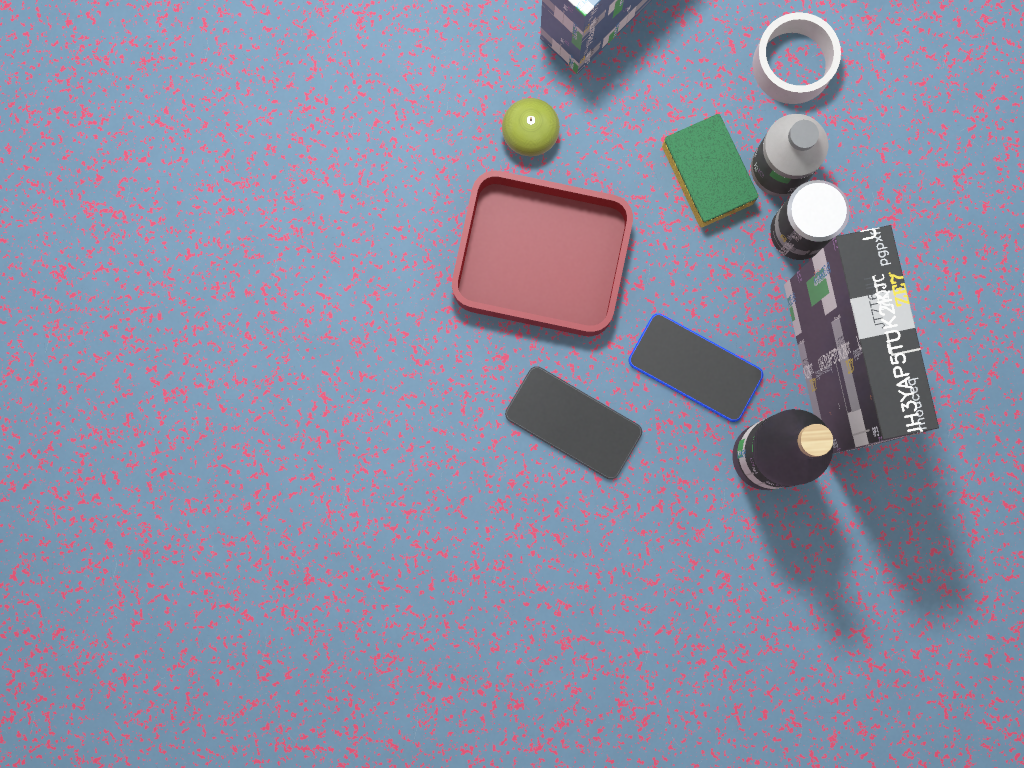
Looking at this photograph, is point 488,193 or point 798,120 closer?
point 798,120

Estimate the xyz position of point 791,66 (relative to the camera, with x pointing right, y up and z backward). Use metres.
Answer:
(0.320, 0.363, -1.825)

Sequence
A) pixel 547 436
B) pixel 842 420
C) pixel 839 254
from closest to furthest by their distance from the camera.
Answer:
pixel 839 254, pixel 842 420, pixel 547 436

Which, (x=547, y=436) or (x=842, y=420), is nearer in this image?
(x=842, y=420)

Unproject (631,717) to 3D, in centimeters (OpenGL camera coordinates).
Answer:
(13.2, -36.7, -175.5)

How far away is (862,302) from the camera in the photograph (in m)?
1.503

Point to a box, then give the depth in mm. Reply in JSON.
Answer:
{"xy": [860, 342], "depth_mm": 1500}

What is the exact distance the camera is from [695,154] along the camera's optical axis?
1.777 metres

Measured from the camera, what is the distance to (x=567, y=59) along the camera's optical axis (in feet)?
5.924

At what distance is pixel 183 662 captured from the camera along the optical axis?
5.780 ft

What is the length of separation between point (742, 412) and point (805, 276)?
0.184m

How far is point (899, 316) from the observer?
1.502m

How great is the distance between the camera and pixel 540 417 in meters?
1.778

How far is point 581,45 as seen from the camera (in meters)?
1.718

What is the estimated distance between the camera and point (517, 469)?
1781 millimetres

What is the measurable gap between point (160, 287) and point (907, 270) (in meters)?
0.844

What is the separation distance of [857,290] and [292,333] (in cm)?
64.4

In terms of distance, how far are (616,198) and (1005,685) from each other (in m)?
0.688
